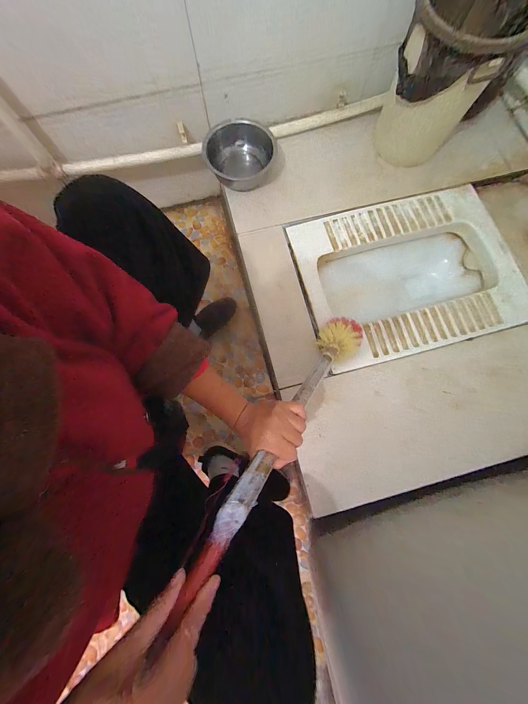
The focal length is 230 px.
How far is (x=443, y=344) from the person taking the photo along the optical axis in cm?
53.6

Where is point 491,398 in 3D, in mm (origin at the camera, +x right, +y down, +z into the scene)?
(518, 107, 515)

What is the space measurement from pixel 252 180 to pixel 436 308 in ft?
1.892

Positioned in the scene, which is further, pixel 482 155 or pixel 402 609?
pixel 482 155

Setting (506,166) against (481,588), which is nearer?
(481,588)

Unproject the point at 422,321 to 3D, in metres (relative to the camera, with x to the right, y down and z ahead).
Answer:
(0.382, -0.073, 0.544)

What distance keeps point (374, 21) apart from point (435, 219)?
0.469m

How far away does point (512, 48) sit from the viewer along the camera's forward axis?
401 mm

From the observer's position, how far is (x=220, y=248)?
812mm

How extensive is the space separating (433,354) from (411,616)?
0.476 meters

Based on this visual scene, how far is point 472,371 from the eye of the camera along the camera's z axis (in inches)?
20.71

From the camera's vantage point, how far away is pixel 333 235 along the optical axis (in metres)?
0.597

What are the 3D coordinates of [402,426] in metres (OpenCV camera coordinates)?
(0.307, 0.165, 0.499)

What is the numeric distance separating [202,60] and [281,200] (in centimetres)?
32.8

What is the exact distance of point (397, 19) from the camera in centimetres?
52.7

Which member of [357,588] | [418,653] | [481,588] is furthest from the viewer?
[357,588]

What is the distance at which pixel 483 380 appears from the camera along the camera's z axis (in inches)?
20.60

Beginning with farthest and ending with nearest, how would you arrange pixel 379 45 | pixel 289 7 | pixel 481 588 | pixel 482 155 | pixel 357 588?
pixel 482 155, pixel 379 45, pixel 289 7, pixel 357 588, pixel 481 588

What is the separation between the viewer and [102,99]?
525mm

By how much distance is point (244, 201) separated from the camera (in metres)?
0.614

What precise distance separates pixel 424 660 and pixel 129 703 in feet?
1.240

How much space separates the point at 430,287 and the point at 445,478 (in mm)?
567

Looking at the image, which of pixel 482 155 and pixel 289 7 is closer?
pixel 289 7
